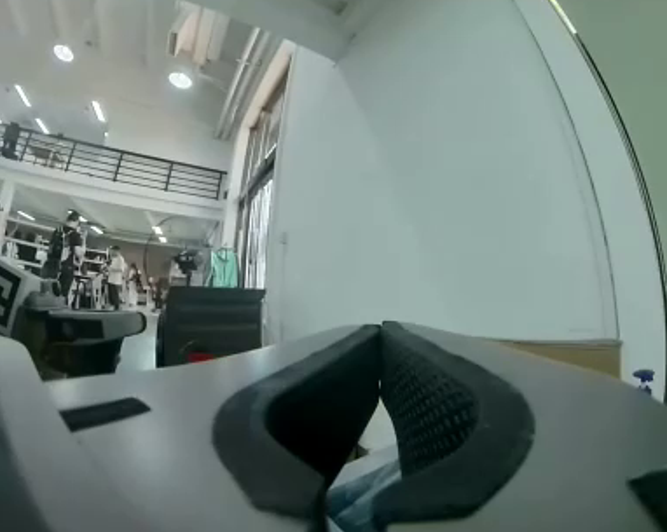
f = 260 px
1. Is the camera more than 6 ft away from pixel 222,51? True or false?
True.
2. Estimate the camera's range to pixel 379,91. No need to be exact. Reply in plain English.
Looks like 4 ft.
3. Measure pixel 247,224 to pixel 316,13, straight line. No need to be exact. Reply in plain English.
About 14 ft.
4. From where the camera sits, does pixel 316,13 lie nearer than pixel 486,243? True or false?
False.
